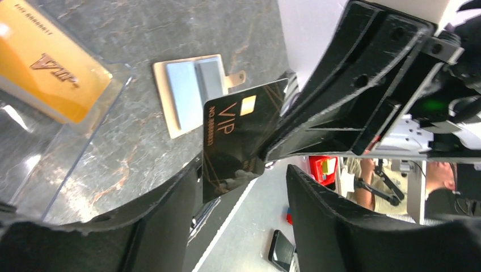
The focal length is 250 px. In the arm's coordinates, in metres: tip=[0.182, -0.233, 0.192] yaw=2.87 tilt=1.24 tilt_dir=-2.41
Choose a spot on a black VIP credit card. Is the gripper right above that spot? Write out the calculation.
Black VIP credit card: pixel (241, 114)
Going straight down, the gripper lands at: (228, 166)
Error right in the image ~ -0.015 m (as if seen from straight overhead; perspective puts the point's pixel right of the landing spot)
Error up in the image ~ 0.029 m
Image right, in the arm's axes = (cos(yaw), sin(yaw)) = (cos(2.87), sin(2.87)) = (-0.963, 0.268)
Image up, in the arm's axes = (-sin(yaw), cos(yaw)) = (-0.268, -0.963)
Move = error right * image right + error up * image up = -0.015 * (-0.963, 0.268) + 0.029 * (-0.268, -0.963) = (0.007, -0.032) m
Target = tip + move = (0.182, -0.233) + (0.007, -0.032) = (0.189, -0.265) m
Length of the move = sqrt(0.007**2 + (-0.032)**2) = 0.033 m
Lined up (within 0.02 m)? 0.033 >= 0.02, so no
